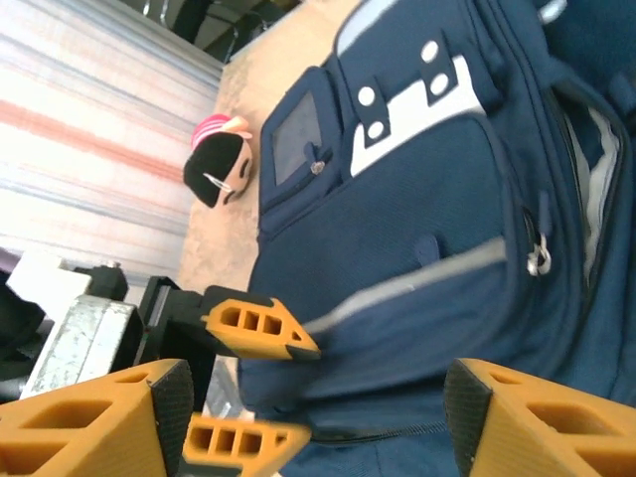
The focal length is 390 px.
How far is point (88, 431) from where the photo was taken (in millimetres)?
61

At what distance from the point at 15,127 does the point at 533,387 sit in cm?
79.5

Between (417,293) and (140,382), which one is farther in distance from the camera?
(417,293)

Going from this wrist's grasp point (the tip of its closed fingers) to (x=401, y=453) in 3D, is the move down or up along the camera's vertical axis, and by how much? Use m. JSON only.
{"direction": "down", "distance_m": 0.078}

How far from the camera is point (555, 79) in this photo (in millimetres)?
218

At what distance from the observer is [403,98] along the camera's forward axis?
0.301 meters

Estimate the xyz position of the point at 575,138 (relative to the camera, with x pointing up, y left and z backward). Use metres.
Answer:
(0.053, -0.140, -0.209)

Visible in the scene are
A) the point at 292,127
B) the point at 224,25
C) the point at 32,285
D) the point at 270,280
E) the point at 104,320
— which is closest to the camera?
the point at 104,320

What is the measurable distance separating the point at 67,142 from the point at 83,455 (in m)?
0.767

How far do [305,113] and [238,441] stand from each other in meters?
0.316

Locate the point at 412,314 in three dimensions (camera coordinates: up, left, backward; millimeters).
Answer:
(-41, -50, -202)

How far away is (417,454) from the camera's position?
19.4 centimetres

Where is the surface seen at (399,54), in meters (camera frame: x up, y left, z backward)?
(0.149, -0.069, -0.319)

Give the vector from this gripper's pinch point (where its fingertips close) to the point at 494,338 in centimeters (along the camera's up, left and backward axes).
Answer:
(-1.0, -7.5, -7.2)

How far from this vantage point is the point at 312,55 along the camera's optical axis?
57.5cm

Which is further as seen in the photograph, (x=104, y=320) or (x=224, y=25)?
(x=224, y=25)

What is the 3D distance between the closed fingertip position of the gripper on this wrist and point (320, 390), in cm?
13.3

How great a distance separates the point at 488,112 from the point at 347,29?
0.653ft

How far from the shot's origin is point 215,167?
0.563 metres

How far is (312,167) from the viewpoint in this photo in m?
0.362

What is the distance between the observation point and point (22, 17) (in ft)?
2.085

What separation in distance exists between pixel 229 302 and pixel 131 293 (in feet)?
1.995

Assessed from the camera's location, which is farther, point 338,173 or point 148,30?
point 148,30

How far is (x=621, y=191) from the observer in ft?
0.585

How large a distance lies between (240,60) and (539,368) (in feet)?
2.536

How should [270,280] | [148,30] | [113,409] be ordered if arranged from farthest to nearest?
[148,30], [270,280], [113,409]

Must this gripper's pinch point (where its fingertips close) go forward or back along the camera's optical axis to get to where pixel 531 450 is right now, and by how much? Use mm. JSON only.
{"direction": "back", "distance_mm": 34}
